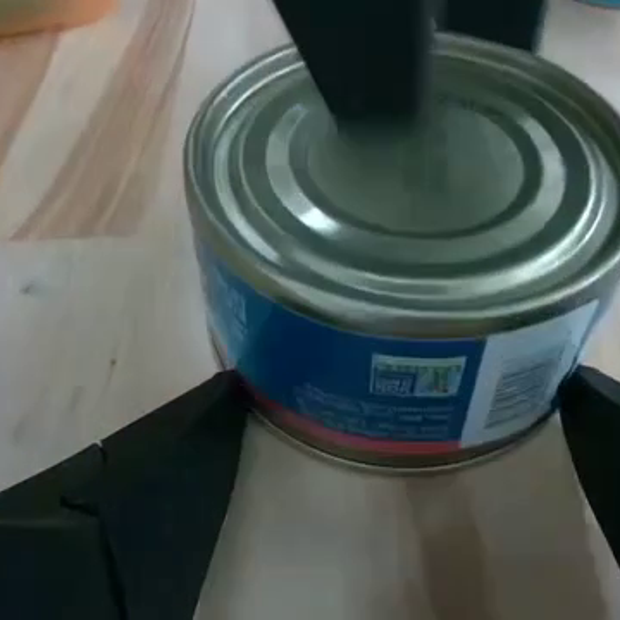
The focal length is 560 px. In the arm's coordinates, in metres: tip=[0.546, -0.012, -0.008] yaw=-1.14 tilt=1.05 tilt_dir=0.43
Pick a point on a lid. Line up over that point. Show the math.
Lid: at (443, 229)
Spot straight below the gripper: (416, 401)
Gap right in the image ≈ 0.000 m
Gap up in the image ≈ 0.000 m
Image right, in the arm's axes = (cos(yaw), sin(yaw)) = (cos(-1.14), sin(-1.14)) = (0.418, -0.909)
Image up, in the arm's axes = (-sin(yaw), cos(yaw)) = (0.909, 0.418)
Move = gap right × image right + gap up × image up = 0.000 × (0.418, -0.909) + 0.000 × (0.909, 0.418) = (0.000, 0.000) m
New position = tip + move = (0.546, -0.012) + (0.000, 0.000) = (0.546, -0.012) m
Distance to move = √(0.000² + 0.000²) = 0.000 m
Already lined up (within 0.02 m)? 0.000 < 0.02, so yes
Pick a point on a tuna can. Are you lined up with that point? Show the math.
Tuna can: at (417, 252)
Spot straight below the gripper: (416, 401)
Gap right in the image ≈ -0.003 m
Gap up in the image ≈ -0.004 m
Image right, in the arm's axes = (cos(yaw), sin(yaw)) = (cos(-1.14), sin(-1.14)) = (0.418, -0.909)
Image up, in the arm's axes = (-sin(yaw), cos(yaw)) = (0.909, 0.418)
Move = gap right × image right + gap up × image up = -0.003 × (0.418, -0.909) + (-0.004) × (0.909, 0.418) = (-0.005, 0.001) m
New position = tip + move = (0.546, -0.012) + (-0.005, 0.001) = (0.541, -0.011) m
Distance to move = √((-0.005)² + 0.001²) = 0.005 m
Lined up (within 0.02 m)? 0.005 < 0.02, so yes
